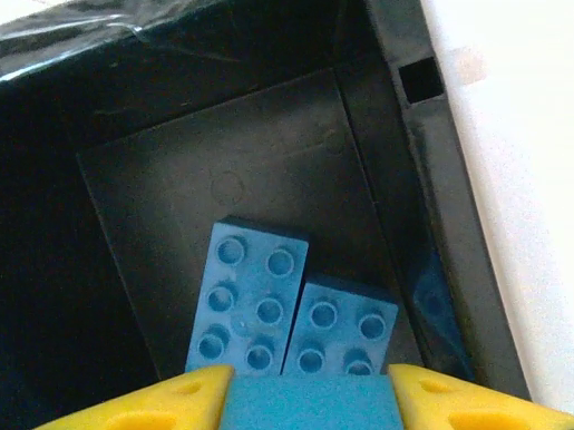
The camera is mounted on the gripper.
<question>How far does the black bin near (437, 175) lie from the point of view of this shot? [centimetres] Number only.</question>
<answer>8.0</answer>
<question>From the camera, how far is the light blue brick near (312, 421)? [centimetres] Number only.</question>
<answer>7.1</answer>
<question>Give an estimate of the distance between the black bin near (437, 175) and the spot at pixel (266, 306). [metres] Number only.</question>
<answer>0.080</answer>
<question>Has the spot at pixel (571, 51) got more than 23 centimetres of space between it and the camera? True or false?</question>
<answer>False.</answer>
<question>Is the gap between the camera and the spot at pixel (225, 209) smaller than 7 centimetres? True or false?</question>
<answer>False.</answer>
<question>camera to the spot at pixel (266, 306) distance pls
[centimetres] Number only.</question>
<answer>14.2</answer>
